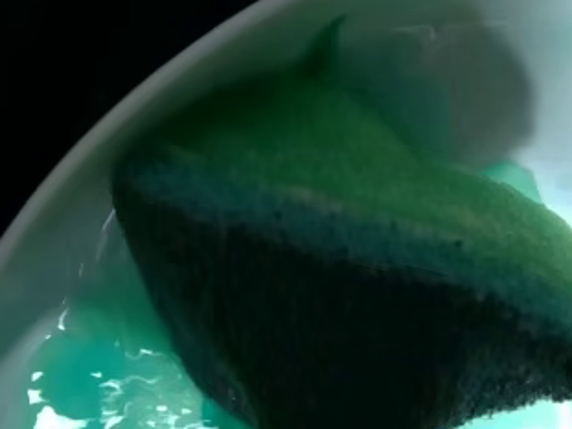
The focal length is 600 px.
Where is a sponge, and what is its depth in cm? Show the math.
Location: (387, 302)
Opposite edges: (246, 81), (461, 422)
Size in pixels = √((461 - 246)² + (422 - 81)²) = 403 px
Actual size ≈ 5.4 cm
Distance from the camera = focal length · actual size / size in pixels = 600 · 5.4 / 403 = 8.0 cm
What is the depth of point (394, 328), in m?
0.074
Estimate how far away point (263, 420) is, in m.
0.076
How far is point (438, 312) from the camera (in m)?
0.074
